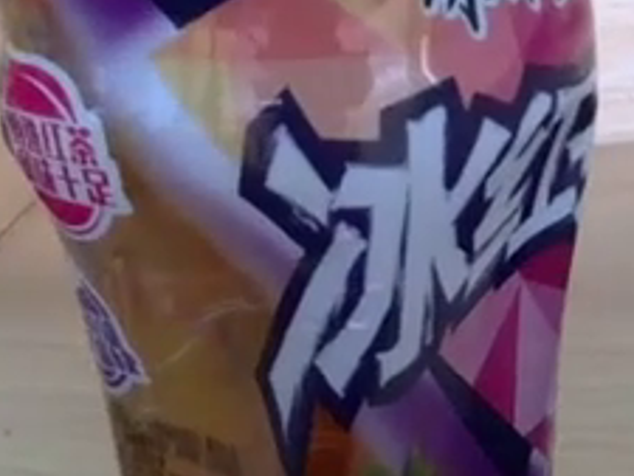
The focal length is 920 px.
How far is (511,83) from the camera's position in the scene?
0.070 meters

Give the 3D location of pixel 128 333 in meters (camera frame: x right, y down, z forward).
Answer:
(-0.017, 0.009, 0.082)

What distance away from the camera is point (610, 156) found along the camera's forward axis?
0.348 m

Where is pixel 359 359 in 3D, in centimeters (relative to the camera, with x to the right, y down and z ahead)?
(0.3, 1.0, 7.8)

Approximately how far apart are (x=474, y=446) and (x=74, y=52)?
5.1 cm

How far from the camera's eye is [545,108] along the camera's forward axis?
7.4 cm

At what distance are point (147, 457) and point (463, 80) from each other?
5.0 cm

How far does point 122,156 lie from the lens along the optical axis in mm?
69

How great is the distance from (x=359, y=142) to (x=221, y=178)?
0.011m

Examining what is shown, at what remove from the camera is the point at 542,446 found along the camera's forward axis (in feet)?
0.313

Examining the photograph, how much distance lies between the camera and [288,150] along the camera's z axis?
0.067 meters

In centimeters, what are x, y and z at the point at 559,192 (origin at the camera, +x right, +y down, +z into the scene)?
(2.1, -0.4, 8.1)

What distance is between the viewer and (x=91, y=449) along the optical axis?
229 mm

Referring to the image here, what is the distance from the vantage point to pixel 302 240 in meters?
0.071

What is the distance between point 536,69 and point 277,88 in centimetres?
2.1

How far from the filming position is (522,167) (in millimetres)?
75

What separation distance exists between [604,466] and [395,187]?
0.157m

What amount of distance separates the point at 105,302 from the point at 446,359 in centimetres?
3.1
